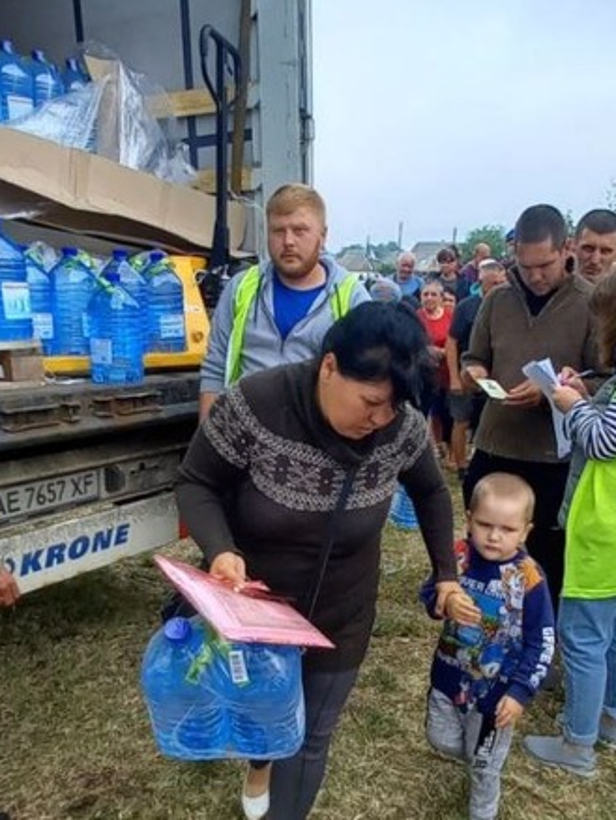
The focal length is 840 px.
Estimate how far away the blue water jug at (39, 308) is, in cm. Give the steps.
Edges: (35, 254), (46, 354)
True size: about 36.9 cm
Apparent size = sqrt((46 - 35)^2 + (354 - 254)^2) = 101 px
Distance from the camera = focal length * true size / apparent size = 840 * 36.9 / 101 = 306.9 cm
